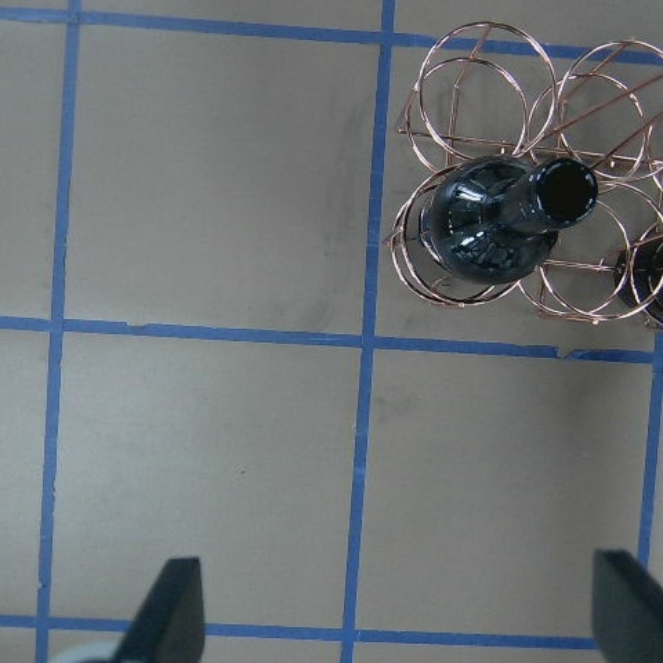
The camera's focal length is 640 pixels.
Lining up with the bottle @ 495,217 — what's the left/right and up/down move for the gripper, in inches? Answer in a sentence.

Before approaching the bottle @ 495,217, the arm must first move 2.4 inches to the right and 3.8 inches up.

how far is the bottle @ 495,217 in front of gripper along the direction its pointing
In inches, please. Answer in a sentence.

Moving straight along its axis, the tool tip reaches the level of the bottle @ 495,217 after 6.6 inches.

